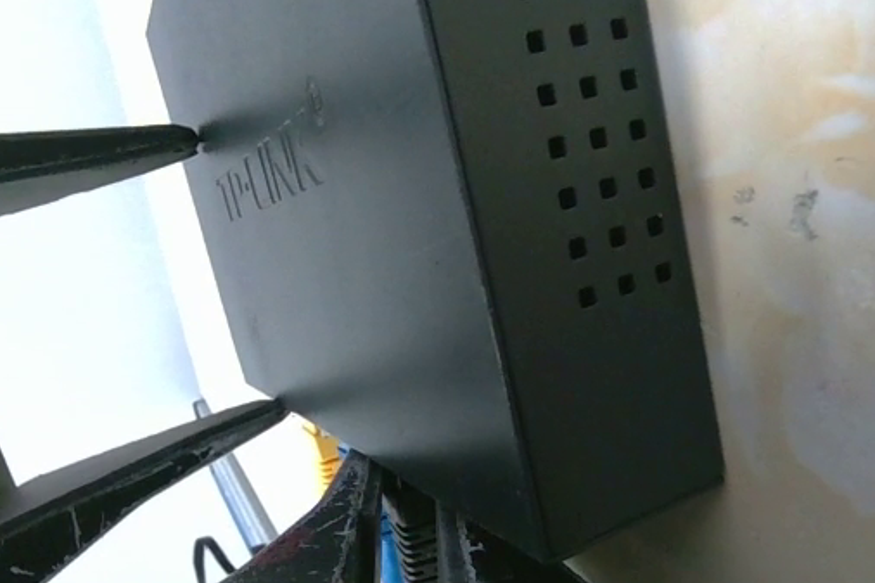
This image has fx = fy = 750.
finger-to-black TP-LINK switch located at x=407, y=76 gap: 9.0 cm
